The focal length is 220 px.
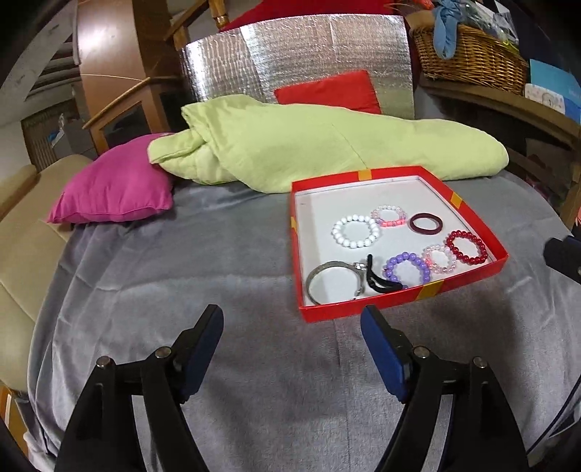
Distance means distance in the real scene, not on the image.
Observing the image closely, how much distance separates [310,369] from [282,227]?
23.0 centimetres

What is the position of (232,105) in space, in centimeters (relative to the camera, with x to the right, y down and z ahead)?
(-14.2, -35.2, 45.1)

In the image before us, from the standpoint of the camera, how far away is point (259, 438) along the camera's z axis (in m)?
0.136

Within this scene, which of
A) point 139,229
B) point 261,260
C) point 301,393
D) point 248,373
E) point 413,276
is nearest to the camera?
point 301,393

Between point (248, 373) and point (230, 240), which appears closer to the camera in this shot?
point (248, 373)

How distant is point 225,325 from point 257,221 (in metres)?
0.201

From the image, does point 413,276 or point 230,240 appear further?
point 230,240

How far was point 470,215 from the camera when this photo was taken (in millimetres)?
248

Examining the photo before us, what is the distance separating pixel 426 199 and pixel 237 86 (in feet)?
2.915

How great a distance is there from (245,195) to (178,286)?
25.3 centimetres

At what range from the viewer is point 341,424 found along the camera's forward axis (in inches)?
5.40

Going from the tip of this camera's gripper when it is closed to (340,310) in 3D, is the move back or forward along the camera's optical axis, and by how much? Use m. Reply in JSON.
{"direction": "forward", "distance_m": 0.076}

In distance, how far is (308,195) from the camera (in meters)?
0.401

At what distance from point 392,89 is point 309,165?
2.465 feet

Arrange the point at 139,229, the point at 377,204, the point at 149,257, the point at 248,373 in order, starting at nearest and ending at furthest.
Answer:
the point at 248,373 < the point at 377,204 < the point at 149,257 < the point at 139,229

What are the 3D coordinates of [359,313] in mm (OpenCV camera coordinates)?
(70, 66, 213)

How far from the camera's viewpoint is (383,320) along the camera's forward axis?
9.7 cm

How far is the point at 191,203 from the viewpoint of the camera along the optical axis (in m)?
0.492

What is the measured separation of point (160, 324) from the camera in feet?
0.808

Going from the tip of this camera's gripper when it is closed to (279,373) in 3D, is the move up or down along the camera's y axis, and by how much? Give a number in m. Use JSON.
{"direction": "down", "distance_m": 0.080}

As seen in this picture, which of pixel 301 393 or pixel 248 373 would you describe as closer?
pixel 301 393

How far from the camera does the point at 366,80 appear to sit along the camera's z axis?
0.698 metres

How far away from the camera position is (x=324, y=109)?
1.300ft

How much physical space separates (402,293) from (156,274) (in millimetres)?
359

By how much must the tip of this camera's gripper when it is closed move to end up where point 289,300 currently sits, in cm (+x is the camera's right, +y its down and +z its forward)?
(-0.1, 2.3, 11.7)

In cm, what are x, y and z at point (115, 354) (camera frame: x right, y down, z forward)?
(-24.6, 14.8, 21.5)

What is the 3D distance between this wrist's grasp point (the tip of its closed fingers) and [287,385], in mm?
97
